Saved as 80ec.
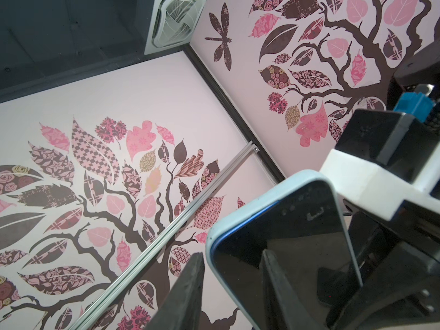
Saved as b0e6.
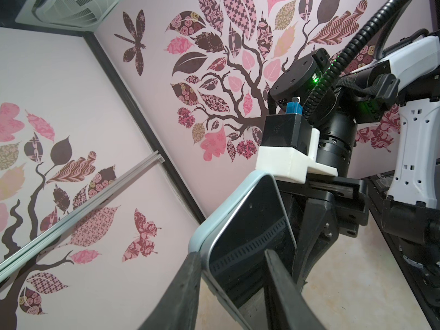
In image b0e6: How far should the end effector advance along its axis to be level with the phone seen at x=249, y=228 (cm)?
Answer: around 2.3 cm
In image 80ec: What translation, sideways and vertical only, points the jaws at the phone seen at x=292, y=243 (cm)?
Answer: 3.4 cm to the right and 0.4 cm up
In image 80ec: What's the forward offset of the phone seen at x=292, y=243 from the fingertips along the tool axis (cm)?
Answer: around 0.8 cm
